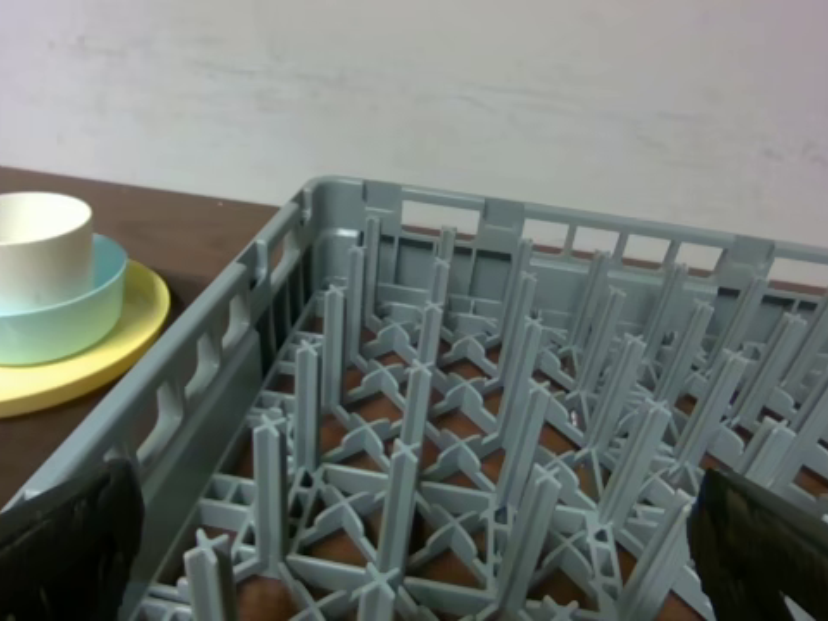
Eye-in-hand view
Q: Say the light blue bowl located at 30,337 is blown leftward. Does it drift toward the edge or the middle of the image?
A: The edge
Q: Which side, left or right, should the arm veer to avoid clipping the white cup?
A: Right
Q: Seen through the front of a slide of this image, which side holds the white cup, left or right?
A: Left
